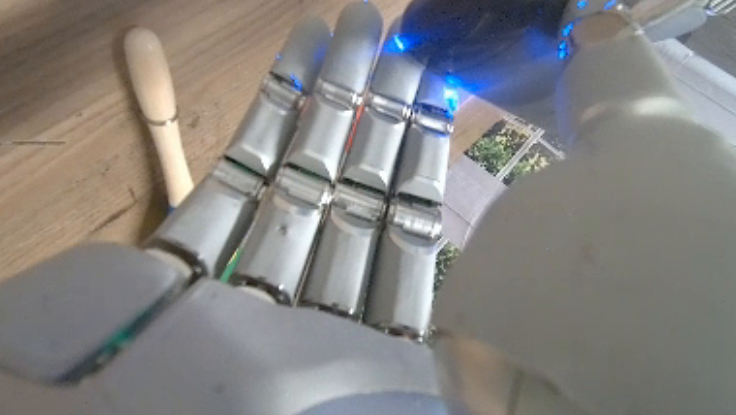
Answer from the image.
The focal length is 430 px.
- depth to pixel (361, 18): 12.8 centimeters.
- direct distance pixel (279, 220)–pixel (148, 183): 21.7 centimeters.
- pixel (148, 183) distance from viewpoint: 28.2 centimeters.
